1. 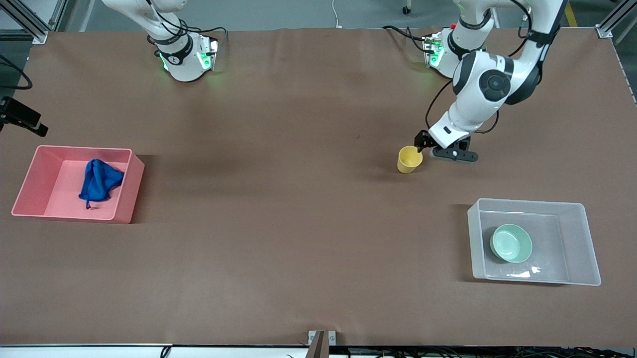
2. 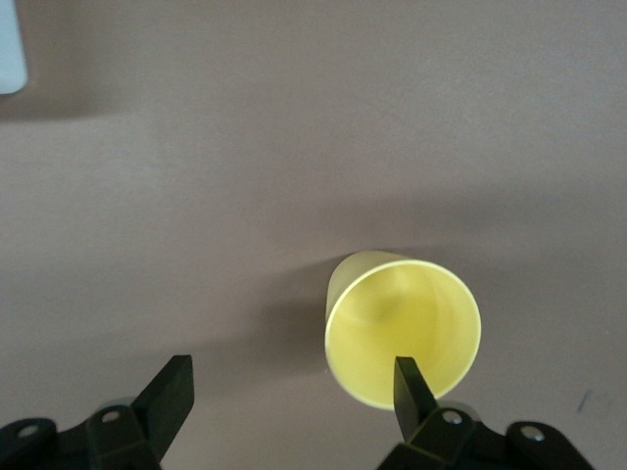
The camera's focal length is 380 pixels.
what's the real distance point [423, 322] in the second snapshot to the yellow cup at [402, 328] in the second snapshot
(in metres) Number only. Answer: 0.018
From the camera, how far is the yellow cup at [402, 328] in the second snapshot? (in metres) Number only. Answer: 0.248
